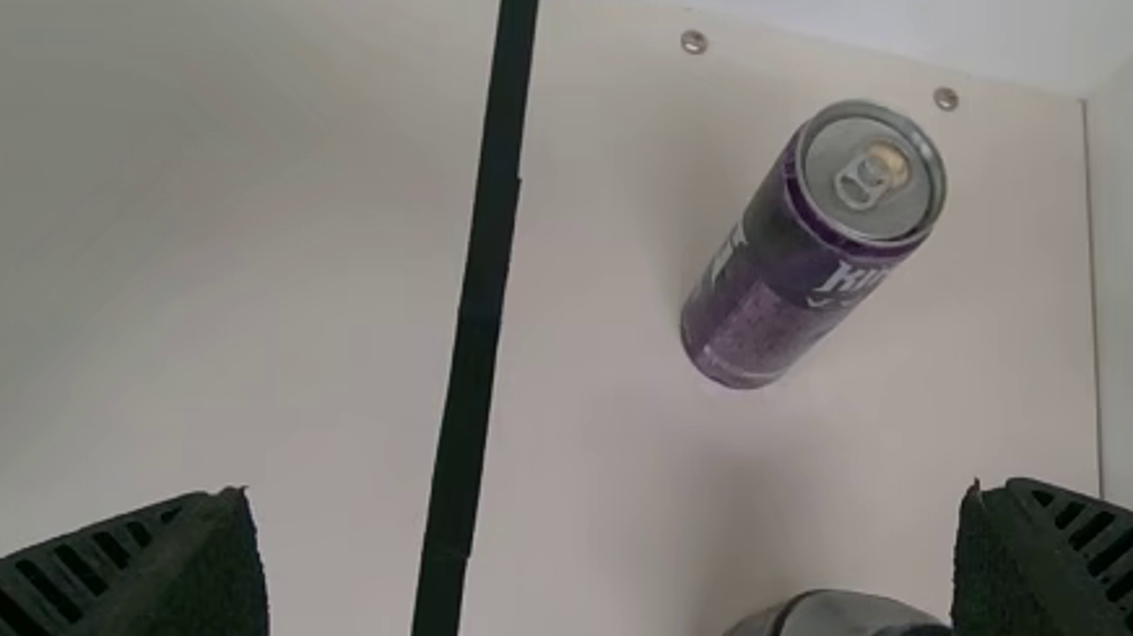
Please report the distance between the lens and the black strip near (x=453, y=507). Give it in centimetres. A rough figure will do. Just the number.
43
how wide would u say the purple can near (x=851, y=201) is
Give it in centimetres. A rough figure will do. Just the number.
5
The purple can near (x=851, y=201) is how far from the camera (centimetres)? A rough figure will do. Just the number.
34
